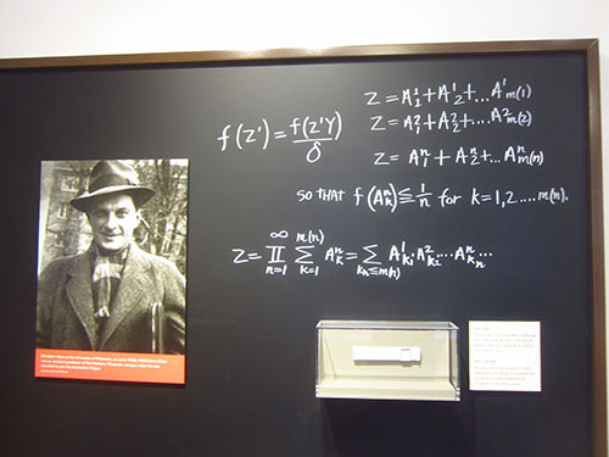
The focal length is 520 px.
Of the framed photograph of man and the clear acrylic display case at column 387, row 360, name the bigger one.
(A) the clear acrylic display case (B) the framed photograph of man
(B) the framed photograph of man
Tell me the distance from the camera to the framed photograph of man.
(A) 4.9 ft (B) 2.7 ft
(A) 4.9 ft
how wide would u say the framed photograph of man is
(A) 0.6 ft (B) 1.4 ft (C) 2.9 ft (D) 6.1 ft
(B) 1.4 ft
